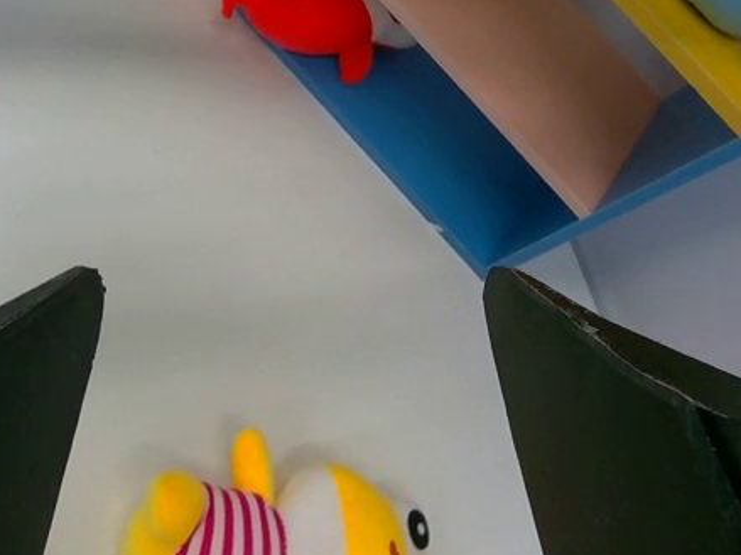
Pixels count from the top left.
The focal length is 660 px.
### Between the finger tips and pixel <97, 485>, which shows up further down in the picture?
pixel <97, 485>

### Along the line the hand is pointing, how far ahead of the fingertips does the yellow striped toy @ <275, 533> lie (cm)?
1.3 centimeters

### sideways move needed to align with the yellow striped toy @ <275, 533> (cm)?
1.5 centimeters to the left

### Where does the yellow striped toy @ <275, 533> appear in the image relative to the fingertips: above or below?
below

